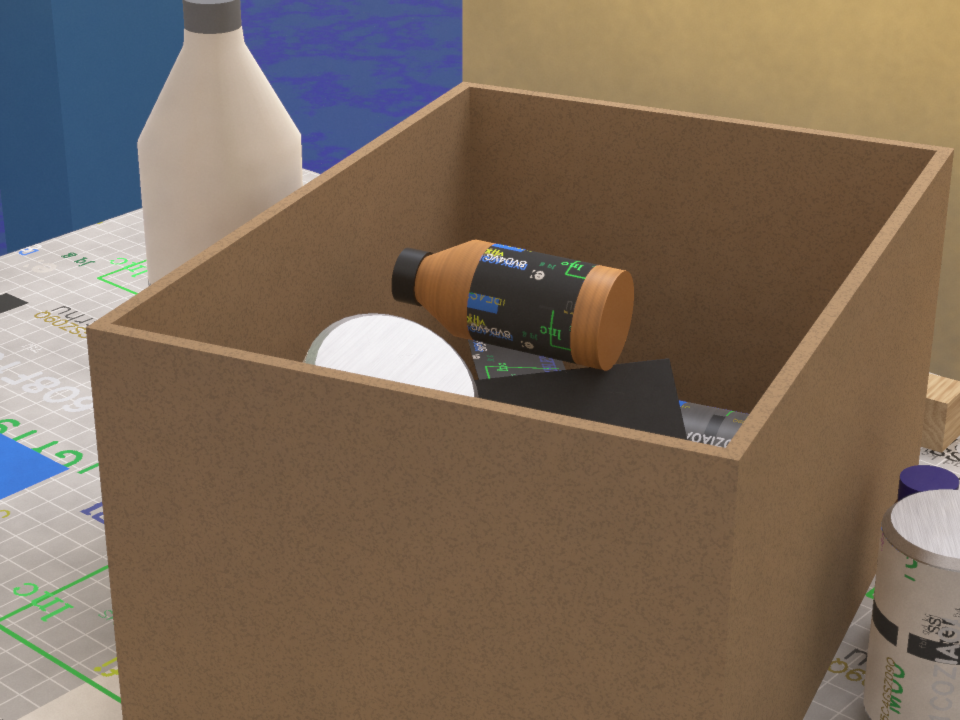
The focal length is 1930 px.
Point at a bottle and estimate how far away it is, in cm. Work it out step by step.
Location: (521, 300)
Opposite edges: (393, 272), (629, 323)
Span in pixels = √((629 − 393)² + (323 − 272)²) = 241 px
Actual span ≈ 12.9 cm
Depth = focal length × actual span ÷ span in pixels = 1930 × 12.9 ÷ 241 = 103.3 cm
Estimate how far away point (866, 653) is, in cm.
101.2
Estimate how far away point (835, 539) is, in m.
0.953
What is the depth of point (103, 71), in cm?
278.6
